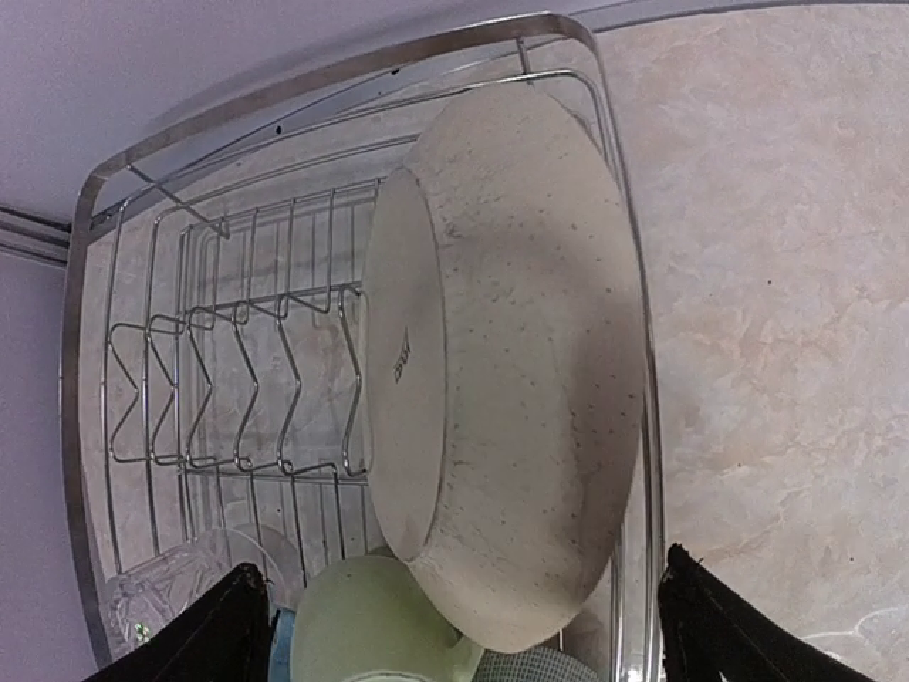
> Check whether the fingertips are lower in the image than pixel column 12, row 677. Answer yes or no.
no
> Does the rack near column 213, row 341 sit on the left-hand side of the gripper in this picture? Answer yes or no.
yes
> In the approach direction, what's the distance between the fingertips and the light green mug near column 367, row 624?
1.8 in
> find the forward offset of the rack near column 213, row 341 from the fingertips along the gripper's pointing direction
9.4 in
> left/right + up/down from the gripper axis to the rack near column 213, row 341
6.9 in left / 2.3 in down
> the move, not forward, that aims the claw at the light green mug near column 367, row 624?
1.4 in left / 3.4 in down
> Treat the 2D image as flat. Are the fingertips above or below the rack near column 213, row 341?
below
